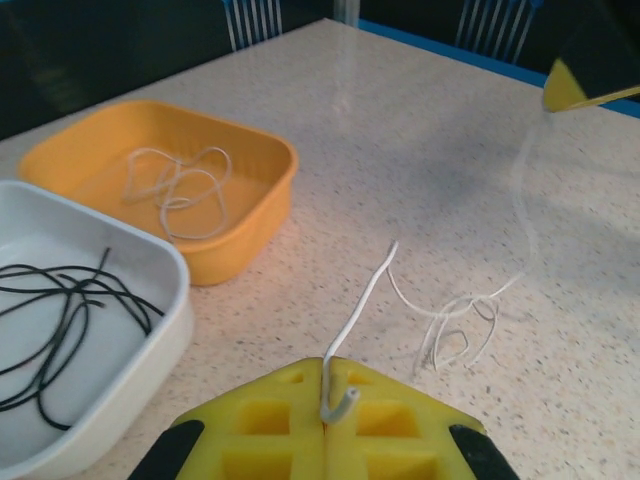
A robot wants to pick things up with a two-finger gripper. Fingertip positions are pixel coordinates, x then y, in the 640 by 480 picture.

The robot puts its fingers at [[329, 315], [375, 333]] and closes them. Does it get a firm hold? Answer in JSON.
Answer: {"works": true}

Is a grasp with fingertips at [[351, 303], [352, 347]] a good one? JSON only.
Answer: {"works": false, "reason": "finger_hits_object"}

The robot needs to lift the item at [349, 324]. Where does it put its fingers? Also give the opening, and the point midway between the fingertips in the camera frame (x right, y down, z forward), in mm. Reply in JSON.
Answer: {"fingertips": [[348, 297], [380, 309]], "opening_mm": 27, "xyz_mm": [36, 52, 316]}

